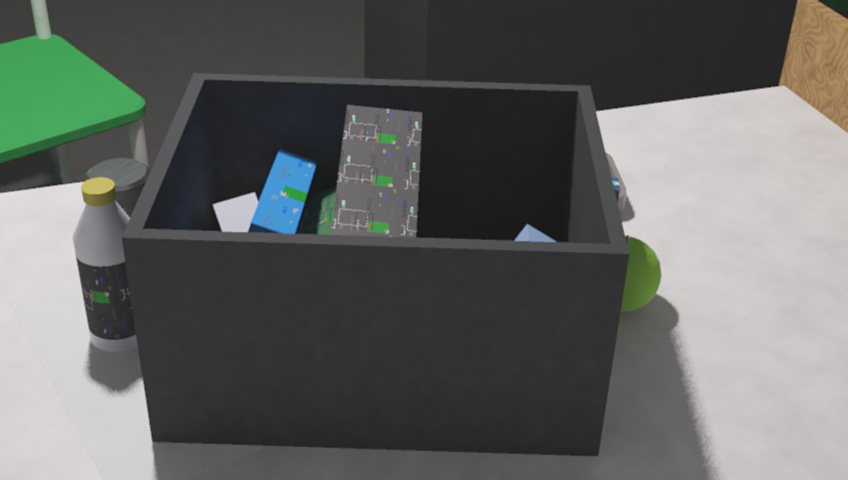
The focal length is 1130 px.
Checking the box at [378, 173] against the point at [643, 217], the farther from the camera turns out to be the point at [643, 217].
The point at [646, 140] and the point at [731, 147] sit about 11.2cm from each other.
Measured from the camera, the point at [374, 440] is 100.3cm away.
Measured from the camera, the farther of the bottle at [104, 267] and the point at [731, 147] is the point at [731, 147].
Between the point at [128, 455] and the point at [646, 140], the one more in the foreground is the point at [128, 455].
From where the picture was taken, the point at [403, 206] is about 99.0cm away.
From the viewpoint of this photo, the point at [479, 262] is 89.4cm away.
